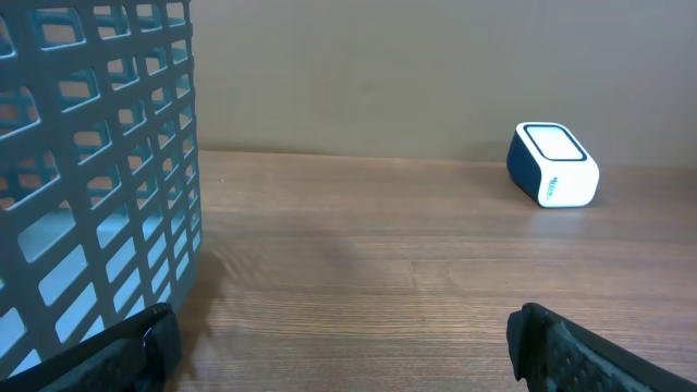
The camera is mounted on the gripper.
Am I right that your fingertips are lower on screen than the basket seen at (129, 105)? yes
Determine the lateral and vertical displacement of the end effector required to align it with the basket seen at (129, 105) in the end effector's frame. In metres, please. left 0.112 / up 0.036
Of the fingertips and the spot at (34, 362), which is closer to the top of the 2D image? the fingertips
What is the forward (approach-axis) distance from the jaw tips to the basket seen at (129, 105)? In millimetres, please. 109
